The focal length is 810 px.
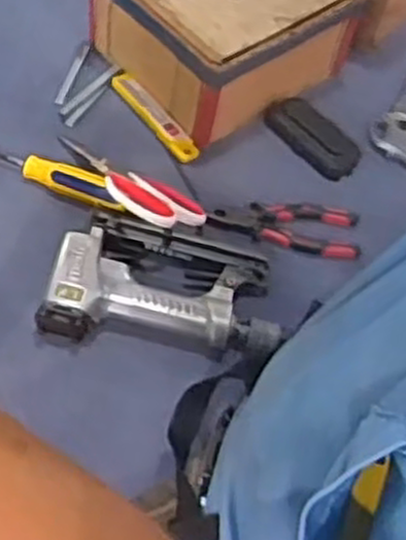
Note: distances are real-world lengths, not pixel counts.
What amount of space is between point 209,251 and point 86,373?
6.68 inches

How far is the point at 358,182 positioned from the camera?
2.933 ft

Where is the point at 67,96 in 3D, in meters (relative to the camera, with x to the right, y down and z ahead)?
(-0.153, -0.197, 0.896)

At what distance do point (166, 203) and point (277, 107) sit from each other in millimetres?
196

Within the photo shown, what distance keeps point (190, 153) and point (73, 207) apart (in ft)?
0.47

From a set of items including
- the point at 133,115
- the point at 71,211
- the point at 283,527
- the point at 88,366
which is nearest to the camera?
the point at 283,527

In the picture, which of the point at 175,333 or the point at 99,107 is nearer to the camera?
the point at 175,333

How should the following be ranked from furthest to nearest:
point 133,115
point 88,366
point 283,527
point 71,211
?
point 133,115 > point 71,211 > point 88,366 > point 283,527

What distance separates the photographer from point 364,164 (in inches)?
35.71

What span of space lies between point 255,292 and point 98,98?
0.29 meters

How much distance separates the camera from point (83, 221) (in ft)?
2.67

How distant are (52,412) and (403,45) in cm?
61.2

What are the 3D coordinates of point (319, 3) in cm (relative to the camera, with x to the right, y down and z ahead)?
(12.6, -28.3, 85.3)

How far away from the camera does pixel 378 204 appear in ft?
2.90

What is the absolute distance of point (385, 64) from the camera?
97.4 cm

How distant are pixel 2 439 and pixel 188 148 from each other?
1.881 ft

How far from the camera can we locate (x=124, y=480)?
2.369 feet

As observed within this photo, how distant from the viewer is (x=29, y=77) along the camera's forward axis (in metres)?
0.91

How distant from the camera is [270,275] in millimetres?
817

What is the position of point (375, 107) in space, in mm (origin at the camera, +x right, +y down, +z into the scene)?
(197, -188, 945)

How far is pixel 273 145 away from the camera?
0.90 m

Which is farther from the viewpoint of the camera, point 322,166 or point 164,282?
point 322,166

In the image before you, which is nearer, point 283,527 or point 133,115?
point 283,527
